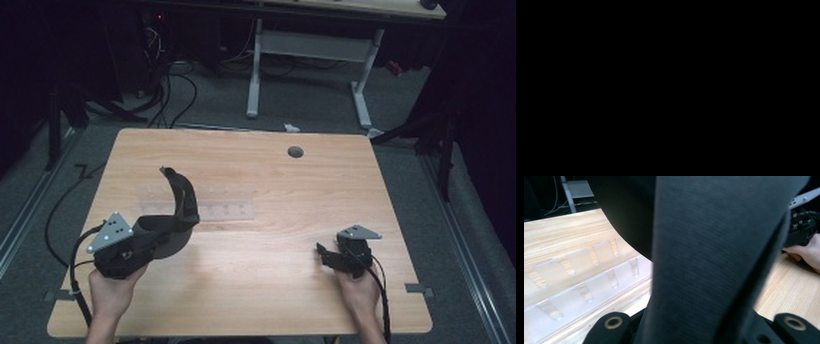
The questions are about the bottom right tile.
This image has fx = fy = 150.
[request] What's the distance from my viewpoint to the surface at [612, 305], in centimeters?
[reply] 26.5cm
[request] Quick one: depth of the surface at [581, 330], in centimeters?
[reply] 22.4cm
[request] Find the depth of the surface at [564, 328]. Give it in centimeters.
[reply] 22.2cm
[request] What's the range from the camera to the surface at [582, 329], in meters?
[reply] 0.226m
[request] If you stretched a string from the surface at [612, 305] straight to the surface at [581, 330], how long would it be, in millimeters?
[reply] 57mm
